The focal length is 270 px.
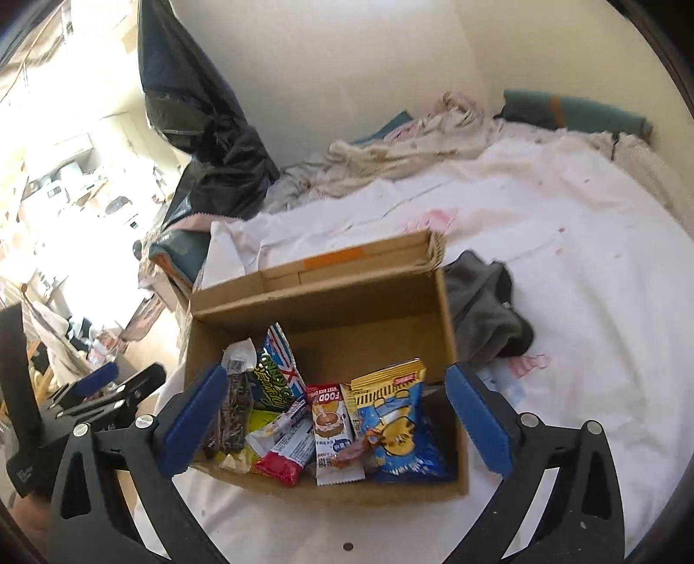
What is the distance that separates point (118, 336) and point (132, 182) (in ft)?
5.75

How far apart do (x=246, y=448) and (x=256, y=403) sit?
64 mm

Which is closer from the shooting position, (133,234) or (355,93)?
(355,93)

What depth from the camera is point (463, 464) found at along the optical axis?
5.58 inches

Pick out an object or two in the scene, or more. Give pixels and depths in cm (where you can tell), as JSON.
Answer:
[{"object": "cardboard box", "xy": [450, 360]}, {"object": "grey cloth", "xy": [481, 317], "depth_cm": 26.2}, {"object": "white sheet", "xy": [563, 304], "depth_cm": 25.0}]

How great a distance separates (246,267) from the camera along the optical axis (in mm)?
610

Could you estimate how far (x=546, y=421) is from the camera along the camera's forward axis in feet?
0.61

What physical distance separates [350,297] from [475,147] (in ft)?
2.59

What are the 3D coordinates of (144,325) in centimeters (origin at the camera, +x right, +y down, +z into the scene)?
(-170.4, 32.6, 191.0)

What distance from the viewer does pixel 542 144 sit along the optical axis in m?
0.54

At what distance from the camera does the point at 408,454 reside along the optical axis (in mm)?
171

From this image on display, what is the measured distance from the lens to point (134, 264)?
2282mm

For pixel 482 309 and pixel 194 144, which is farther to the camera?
pixel 194 144

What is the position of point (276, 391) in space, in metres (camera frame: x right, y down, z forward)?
(-0.066, 0.113, 0.274)

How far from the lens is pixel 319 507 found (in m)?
0.21

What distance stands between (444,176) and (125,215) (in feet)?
10.16

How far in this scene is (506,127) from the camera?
29.26 inches

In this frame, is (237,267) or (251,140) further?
(251,140)
